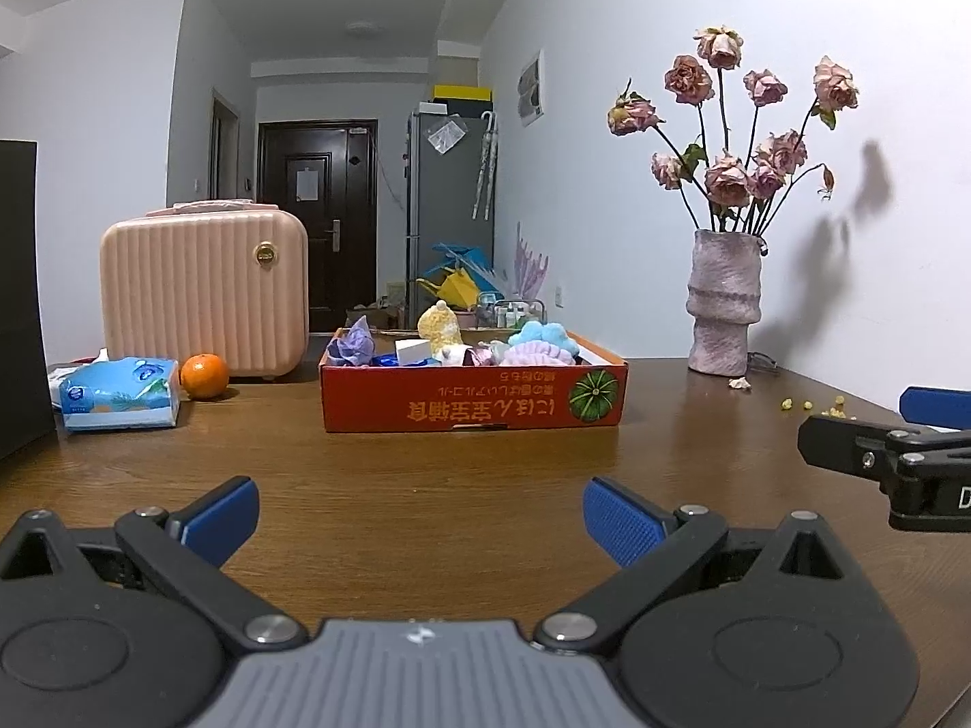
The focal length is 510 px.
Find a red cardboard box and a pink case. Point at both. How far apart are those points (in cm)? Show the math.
Red cardboard box: pixel (363, 399), depth ≈ 51.7 cm
Pink case: pixel (219, 281), depth ≈ 65.7 cm
Gap across the image ≈ 26.2 cm
Depth gap = 65.7 − 51.7 = 14.0 cm
Straight-line distance = √(gap across the image² + depth gap²) = √(26.2² + 14.0²) = 29.7 cm
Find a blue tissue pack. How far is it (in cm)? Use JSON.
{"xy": [131, 392], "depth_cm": 49.0}
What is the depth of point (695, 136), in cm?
108.4
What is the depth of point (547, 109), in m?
2.177
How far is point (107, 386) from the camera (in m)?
0.485
